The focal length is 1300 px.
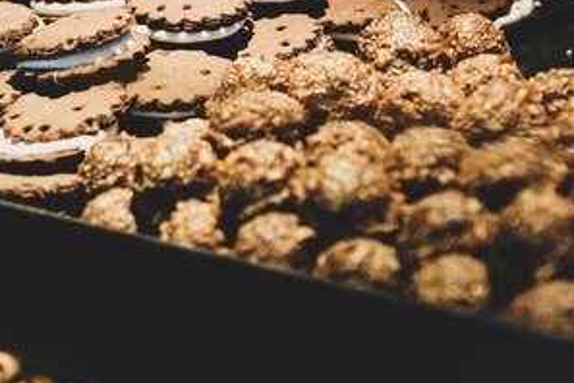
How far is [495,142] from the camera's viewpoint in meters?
1.41

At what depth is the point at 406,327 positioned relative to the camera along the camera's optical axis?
1071 mm

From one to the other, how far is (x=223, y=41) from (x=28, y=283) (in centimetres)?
72

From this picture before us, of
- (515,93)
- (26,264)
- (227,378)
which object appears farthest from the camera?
(227,378)

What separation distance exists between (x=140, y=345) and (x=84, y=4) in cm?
57

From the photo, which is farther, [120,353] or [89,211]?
[120,353]

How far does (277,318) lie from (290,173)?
305 mm

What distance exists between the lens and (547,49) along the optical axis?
208 cm

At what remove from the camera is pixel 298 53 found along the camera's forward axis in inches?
74.1

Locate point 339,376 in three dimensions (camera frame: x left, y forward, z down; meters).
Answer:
(-0.05, 1.17, 0.16)

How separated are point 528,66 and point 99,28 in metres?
0.65

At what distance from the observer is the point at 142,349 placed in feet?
5.90

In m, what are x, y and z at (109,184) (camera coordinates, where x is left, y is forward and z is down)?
(0.21, 1.52, -0.01)

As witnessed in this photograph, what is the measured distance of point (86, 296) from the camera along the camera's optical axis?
129 cm

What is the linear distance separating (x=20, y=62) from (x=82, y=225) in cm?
61

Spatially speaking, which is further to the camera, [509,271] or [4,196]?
[4,196]

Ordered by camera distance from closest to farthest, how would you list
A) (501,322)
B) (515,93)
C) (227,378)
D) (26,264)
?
(501,322)
(26,264)
(515,93)
(227,378)

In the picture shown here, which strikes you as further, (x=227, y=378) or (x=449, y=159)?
(x=227, y=378)

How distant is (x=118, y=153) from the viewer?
1.55 m

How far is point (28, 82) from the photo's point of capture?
1.83 metres

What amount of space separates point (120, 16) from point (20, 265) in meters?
0.63

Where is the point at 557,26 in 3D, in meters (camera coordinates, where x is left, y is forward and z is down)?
(-0.45, 2.18, -0.28)

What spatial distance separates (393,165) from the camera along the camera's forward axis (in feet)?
4.55
